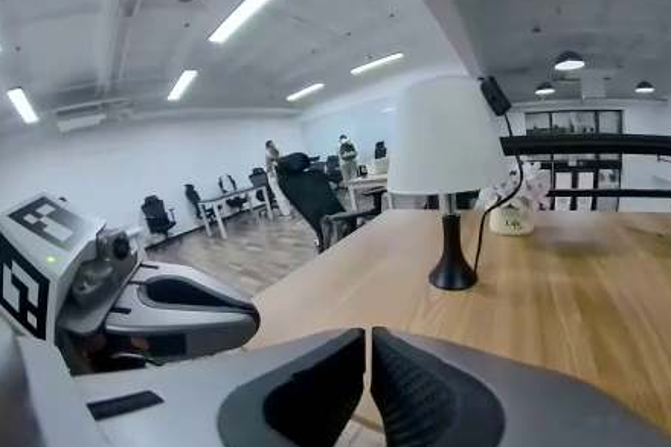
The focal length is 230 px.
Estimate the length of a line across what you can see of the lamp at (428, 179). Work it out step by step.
Actual size ≈ 15.0 cm
Opposite edges: (389, 175), (485, 186)
Size in the image = √((485 − 389)² + (186 − 175)²) = 97 px
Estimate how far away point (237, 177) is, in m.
5.867
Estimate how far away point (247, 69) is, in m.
4.807
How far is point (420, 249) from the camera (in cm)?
63.3
